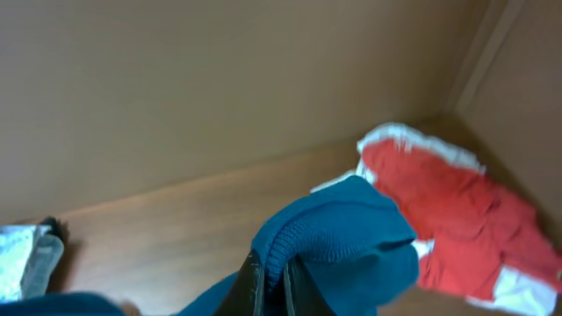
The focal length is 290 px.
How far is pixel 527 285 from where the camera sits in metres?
0.491

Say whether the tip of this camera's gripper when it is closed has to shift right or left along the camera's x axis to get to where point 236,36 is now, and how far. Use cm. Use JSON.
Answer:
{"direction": "left", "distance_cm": 7.5}

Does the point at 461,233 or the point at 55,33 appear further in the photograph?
the point at 461,233

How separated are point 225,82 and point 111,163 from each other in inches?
14.95

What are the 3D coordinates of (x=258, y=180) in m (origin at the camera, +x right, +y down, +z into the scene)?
(-0.053, 0.062, 0.775)

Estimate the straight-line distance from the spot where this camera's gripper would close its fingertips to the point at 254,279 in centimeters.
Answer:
2.7

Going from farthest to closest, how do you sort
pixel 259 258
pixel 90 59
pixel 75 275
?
pixel 75 275 > pixel 90 59 > pixel 259 258

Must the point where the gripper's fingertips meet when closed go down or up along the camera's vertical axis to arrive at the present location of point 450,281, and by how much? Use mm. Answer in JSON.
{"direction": "down", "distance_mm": 193}

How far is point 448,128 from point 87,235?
3.358ft

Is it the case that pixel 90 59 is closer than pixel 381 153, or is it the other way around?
pixel 90 59

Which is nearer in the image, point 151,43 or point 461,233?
point 151,43

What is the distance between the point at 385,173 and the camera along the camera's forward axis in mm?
671

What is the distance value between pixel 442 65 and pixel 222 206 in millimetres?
631

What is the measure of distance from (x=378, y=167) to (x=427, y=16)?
0.333 meters

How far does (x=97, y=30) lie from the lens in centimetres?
47.0

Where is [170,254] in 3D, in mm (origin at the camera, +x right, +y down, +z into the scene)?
(-258, 233, 681)

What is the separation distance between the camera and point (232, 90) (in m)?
0.611

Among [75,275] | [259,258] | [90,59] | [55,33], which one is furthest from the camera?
[75,275]

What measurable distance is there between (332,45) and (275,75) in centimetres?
12.9

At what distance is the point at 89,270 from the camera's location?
69.7cm

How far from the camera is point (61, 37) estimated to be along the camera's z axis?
1.540 feet

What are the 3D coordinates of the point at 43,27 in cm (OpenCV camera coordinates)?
(-37.8, -20.9, 45.5)

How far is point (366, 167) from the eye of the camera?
71.0 cm

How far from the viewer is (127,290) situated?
643 millimetres

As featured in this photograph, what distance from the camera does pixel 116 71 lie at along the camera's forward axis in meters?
0.532

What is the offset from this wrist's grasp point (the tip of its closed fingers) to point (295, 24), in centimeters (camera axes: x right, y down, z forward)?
(3.2, -27.9, 42.4)

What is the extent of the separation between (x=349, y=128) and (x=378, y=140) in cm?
8.3
